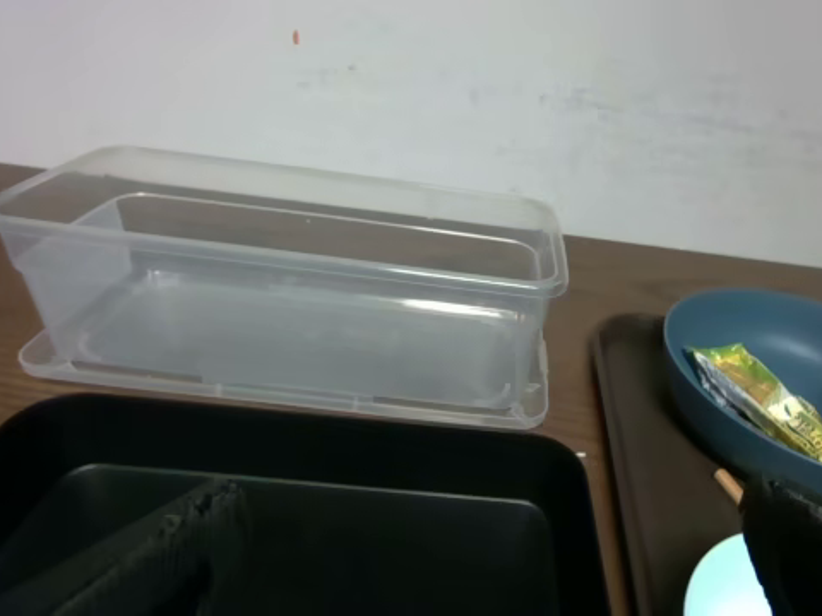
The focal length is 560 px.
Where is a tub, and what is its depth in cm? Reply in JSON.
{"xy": [283, 293], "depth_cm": 31.6}
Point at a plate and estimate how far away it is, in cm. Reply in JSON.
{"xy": [797, 370], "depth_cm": 42.3}
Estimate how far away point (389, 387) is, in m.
0.352
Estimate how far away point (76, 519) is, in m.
0.261
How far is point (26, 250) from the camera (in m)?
0.304
